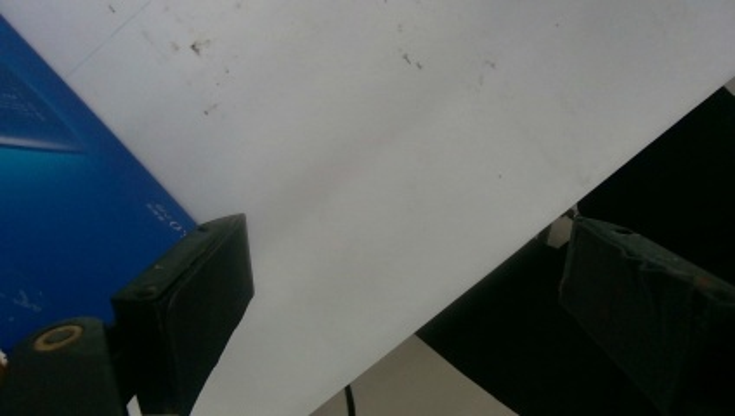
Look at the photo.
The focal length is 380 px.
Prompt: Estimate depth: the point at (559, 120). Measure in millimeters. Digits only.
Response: 275

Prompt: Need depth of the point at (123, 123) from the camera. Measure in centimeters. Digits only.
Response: 25.8

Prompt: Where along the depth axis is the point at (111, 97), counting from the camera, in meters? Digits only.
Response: 0.255

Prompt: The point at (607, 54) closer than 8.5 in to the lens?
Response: no

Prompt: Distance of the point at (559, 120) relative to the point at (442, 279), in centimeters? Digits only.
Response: 14.6

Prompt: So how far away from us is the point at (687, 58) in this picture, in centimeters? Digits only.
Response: 27.4

